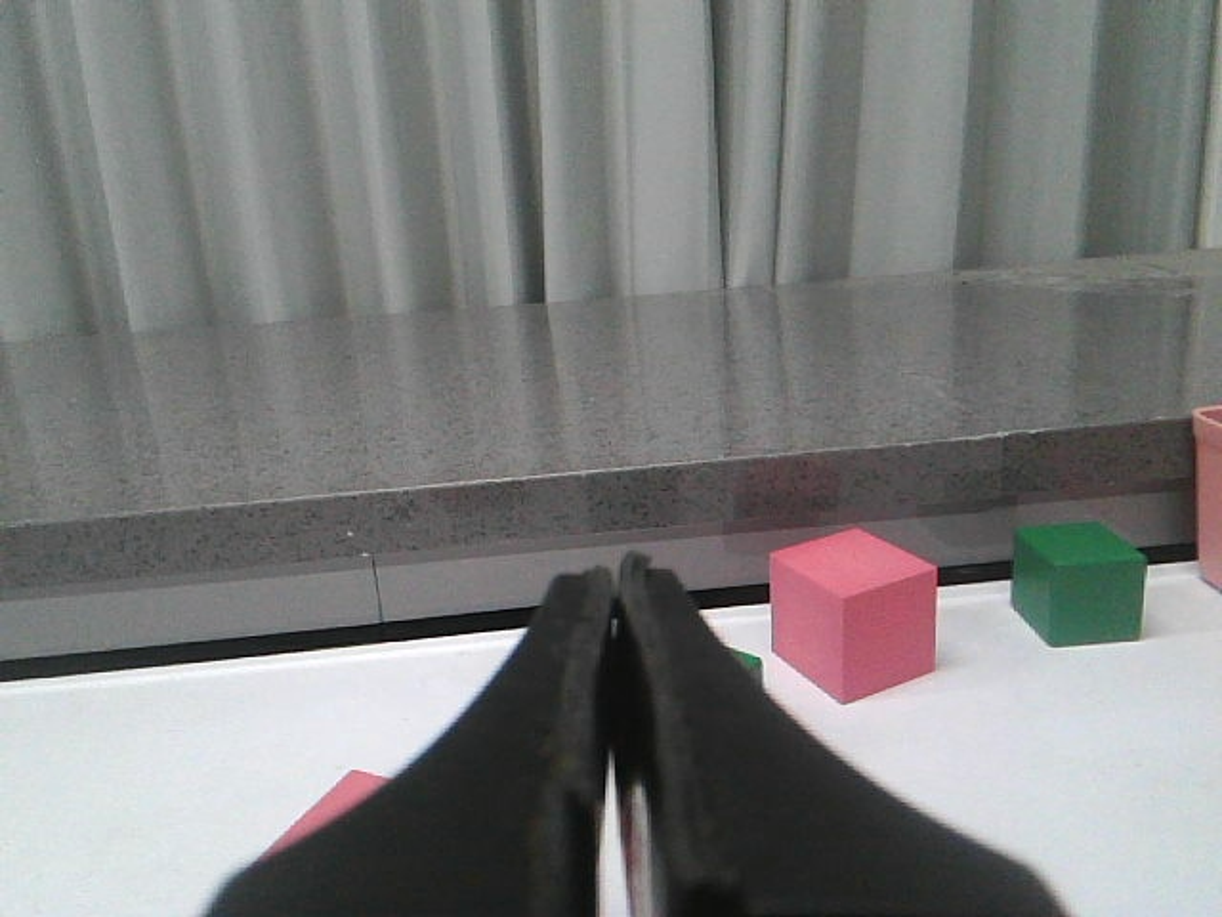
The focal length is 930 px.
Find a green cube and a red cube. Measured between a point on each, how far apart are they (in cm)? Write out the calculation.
Green cube: pixel (1079, 577), depth ≈ 49.0 cm
Red cube: pixel (854, 600), depth ≈ 45.2 cm
Gap across the image ≈ 12.6 cm
Depth gap = 49.0 - 45.2 = 3.8 cm
Distance = √(gap across the image² + depth gap²) = √(12.6² + 3.8²) = 13.2 cm
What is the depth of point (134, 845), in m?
0.407
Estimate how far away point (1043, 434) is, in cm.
54.5
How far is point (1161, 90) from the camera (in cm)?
114.6
